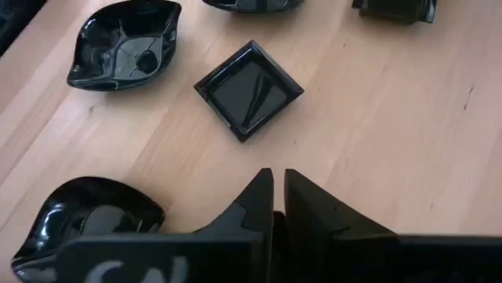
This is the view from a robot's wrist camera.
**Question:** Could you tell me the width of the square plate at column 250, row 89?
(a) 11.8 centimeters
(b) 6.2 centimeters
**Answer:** (b)

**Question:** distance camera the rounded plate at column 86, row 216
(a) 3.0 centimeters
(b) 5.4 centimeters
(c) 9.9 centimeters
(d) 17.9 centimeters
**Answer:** (d)

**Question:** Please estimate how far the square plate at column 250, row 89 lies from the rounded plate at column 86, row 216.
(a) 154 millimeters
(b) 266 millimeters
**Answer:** (a)

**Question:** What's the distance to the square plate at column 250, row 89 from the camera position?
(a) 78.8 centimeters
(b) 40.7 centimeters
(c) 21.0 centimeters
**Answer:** (c)

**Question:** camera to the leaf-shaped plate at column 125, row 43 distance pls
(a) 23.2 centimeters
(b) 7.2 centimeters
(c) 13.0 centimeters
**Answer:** (a)

